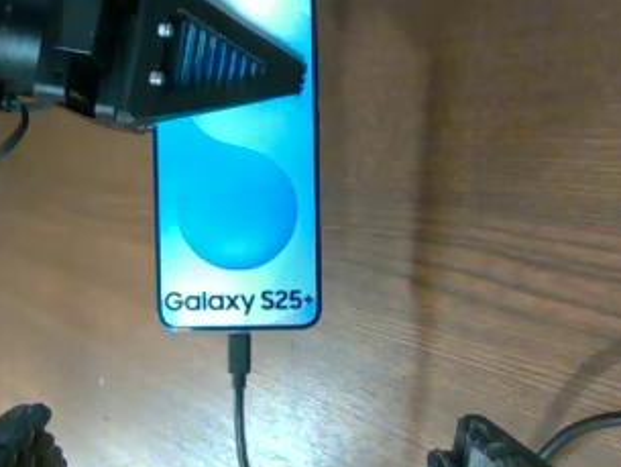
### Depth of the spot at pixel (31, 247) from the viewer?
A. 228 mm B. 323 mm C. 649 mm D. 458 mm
C

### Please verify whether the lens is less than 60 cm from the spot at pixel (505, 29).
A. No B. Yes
B

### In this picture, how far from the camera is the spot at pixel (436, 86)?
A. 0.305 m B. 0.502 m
A

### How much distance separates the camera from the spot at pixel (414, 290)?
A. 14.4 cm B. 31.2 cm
B

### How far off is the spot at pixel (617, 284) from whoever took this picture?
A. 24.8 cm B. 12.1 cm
A

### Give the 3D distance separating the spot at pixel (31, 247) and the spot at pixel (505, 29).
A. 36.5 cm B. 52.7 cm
B

